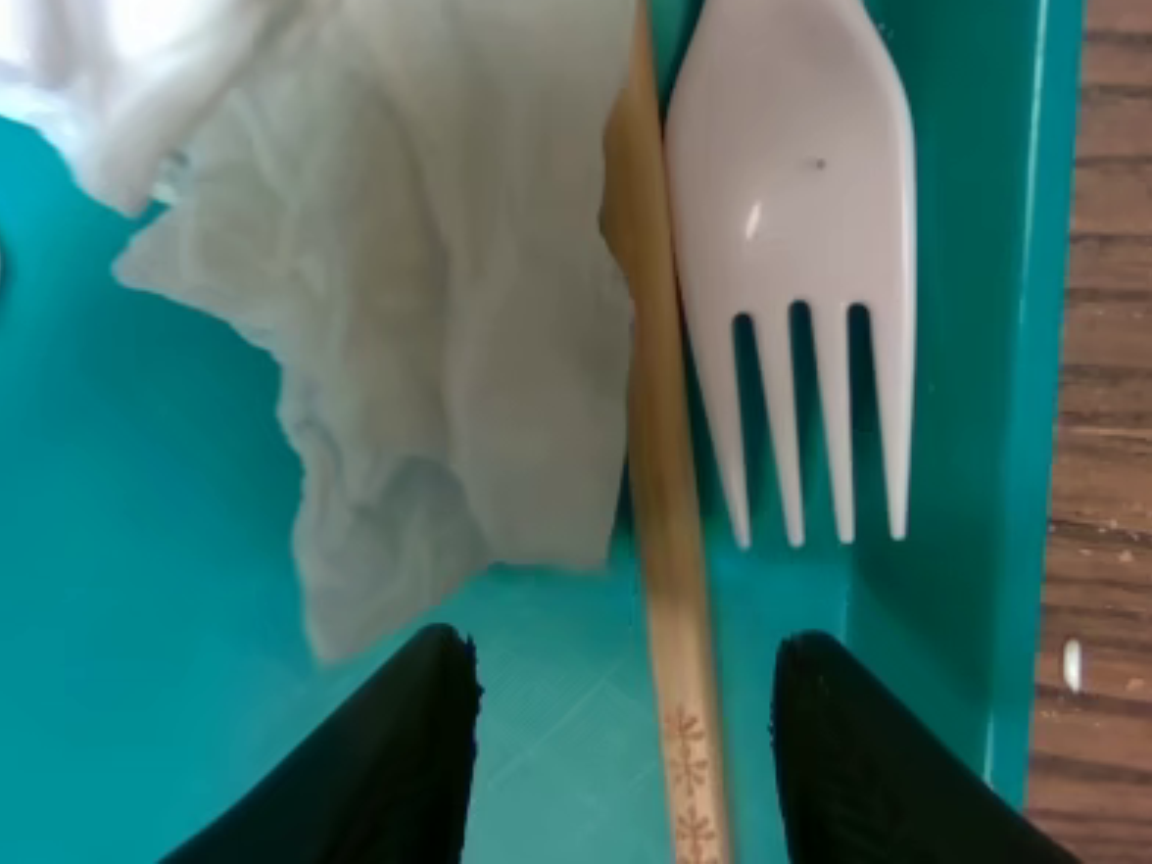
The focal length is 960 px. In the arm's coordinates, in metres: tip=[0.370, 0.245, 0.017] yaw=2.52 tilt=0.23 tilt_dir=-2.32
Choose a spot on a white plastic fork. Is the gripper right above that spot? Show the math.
White plastic fork: at (792, 248)
Where the gripper would land: (614, 596)
Error right in the image ≈ 0.017 m
Error up in the image ≈ 0.043 m
Image right, in the arm's axes = (cos(yaw), sin(yaw)) = (cos(2.52), sin(2.52)) = (-0.813, 0.582)
Image up, in the arm's axes = (-sin(yaw), cos(yaw)) = (-0.582, -0.813)
Move = error right × image right + error up × image up = 0.017 × (-0.813, 0.582) + 0.043 × (-0.582, -0.813) = (-0.039, -0.025) m
New position = tip + move = (0.370, 0.245) + (-0.039, -0.025) = (0.331, 0.220) m
Distance to move = √((-0.039)² + (-0.025)²) = 0.046 m
Lined up (within 0.02 m)? 0.046 ≥ 0.02, so no
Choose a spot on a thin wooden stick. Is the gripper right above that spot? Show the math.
Thin wooden stick: at (665, 512)
Where the gripper would land: (614, 596)
Error right in the image ≈ 0.005 m
Error up in the image ≈ 0.013 m
Image right, in the arm's axes = (cos(yaw), sin(yaw)) = (cos(2.52), sin(2.52)) = (-0.813, 0.582)
Image up, in the arm's axes = (-sin(yaw), cos(yaw)) = (-0.582, -0.813)
Move = error right × image right + error up × image up = 0.005 × (-0.813, 0.582) + 0.013 × (-0.582, -0.813) = (-0.012, -0.008) m
New position = tip + move = (0.370, 0.245) + (-0.012, -0.008) = (0.358, 0.237) m
Distance to move = √((-0.012)² + (-0.008)²) = 0.014 m
Lined up (within 0.02 m)? 0.014 < 0.02, so yes
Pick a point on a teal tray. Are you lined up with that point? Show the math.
Teal tray: at (45, 630)
Where the gripper would land: (614, 596)
Error right in the image ≈ -0.068 m
Error up in the image ≈ -0.005 m
Image right, in the arm's axes = (cos(yaw), sin(yaw)) = (cos(2.52), sin(2.52)) = (-0.813, 0.582)
Image up, in the arm's axes = (-sin(yaw), cos(yaw)) = (-0.582, -0.813)
Move = error right × image right + error up × image up = -0.068 × (-0.813, 0.582) + (-0.005) × (-0.582, -0.813) = (0.058, -0.036) m
New position = tip + move = (0.370, 0.245) + (0.058, -0.036) = (0.428, 0.209) m
Distance to move = √(0.058² + (-0.036)²) = 0.068 m
Lined up (within 0.02 m)? 0.068 ≥ 0.02, so no
